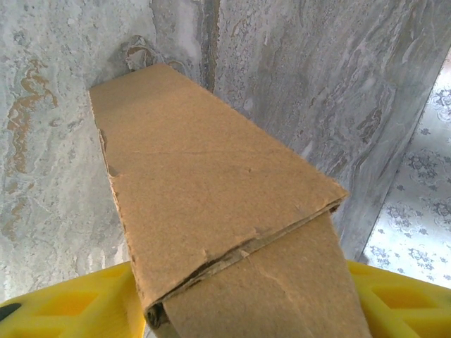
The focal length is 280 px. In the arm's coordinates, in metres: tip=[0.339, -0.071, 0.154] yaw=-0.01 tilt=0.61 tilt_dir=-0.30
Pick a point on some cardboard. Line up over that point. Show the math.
Cardboard: at (208, 189)
Where the gripper would land: (119, 122)
Error right in the image ≈ -0.002 m
Error up in the image ≈ 0.032 m (as if seen from straight overhead; perspective puts the point's pixel below the landing spot)
Image right, in the arm's axes = (cos(yaw), sin(yaw)) = (cos(-0.01), sin(-0.01)) = (1.000, -0.010)
Image up, in the arm's axes = (-sin(yaw), cos(yaw)) = (0.010, 1.000)
Move = error right × image right + error up × image up = -0.002 × (1.000, -0.010) + 0.032 × (0.010, 1.000) = (-0.002, 0.032) m
Goal = tip + move = (0.339, -0.071) + (-0.002, 0.032) = (0.337, -0.039) m
Distance to move = √((-0.002)² + 0.032²) = 0.032 m
Lined up before moving (within 0.02 m)? 0.032 ≥ 0.02, so no
